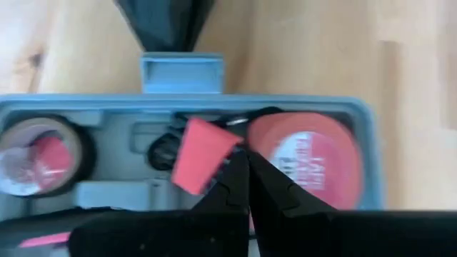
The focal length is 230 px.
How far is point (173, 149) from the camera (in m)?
0.123
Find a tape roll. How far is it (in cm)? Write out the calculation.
Location: (302, 140)
Endpoints: (269, 115), (361, 187)
Size in pixels = sqrt((361 - 269)^2 + (187 - 115)^2) = 117 px
Real size: about 5.7 cm
Distance = focal length * real size / size in pixels = 230 * 5.7 / 117 = 11.2 cm
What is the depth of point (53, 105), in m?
0.119
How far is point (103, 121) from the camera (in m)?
0.127
